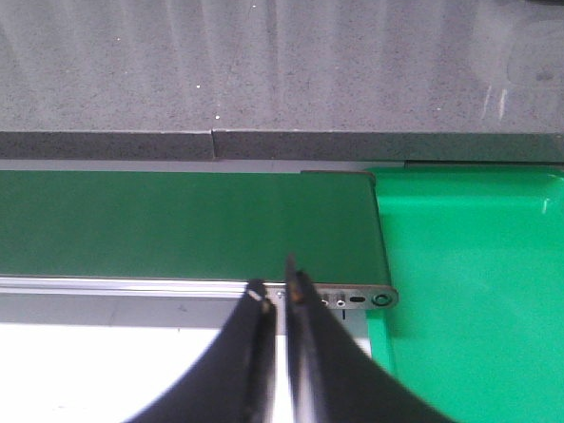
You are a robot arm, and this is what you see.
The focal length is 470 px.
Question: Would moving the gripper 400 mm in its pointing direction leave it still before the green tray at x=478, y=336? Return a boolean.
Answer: False

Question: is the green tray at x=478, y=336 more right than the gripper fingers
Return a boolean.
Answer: True

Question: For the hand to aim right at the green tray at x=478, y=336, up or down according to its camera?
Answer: Down

